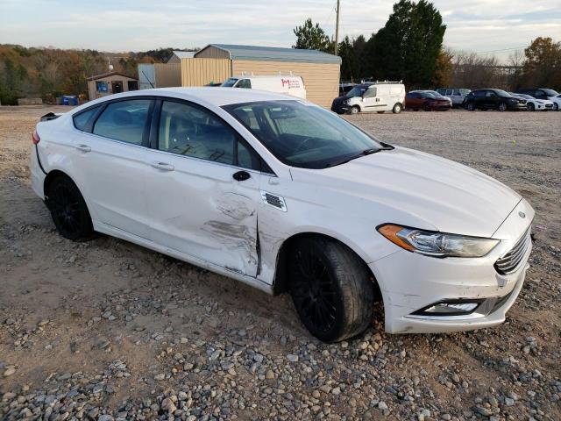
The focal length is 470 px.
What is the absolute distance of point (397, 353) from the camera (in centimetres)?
302

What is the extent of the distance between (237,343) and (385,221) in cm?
129

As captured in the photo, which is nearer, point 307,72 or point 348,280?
point 348,280

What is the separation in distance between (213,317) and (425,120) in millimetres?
20353

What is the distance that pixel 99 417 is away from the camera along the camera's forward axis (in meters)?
2.43

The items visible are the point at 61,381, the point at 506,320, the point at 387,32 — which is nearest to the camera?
the point at 61,381

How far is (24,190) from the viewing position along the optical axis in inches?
262

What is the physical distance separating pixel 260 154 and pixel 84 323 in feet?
5.68

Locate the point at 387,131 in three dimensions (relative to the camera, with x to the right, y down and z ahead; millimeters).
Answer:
(3793, -2802, 16578)

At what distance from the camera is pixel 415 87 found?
46.7 metres

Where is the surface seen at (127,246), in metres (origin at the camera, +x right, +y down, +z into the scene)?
(-1.53, 0.36, 4.69)

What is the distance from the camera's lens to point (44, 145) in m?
4.75

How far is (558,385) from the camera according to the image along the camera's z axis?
2.72 meters

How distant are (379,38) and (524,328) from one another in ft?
157

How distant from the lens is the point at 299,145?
140 inches

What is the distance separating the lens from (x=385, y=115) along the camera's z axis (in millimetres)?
26422

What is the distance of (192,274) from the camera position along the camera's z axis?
4.10 meters

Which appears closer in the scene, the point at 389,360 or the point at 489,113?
the point at 389,360

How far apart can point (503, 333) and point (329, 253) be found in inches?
55.6

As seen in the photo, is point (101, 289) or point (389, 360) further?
point (101, 289)

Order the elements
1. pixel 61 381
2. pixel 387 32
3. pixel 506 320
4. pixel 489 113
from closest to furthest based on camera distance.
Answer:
pixel 61 381 < pixel 506 320 < pixel 489 113 < pixel 387 32

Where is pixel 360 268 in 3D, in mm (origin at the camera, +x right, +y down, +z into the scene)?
(487, 354, 2850)

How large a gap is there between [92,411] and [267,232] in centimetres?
144
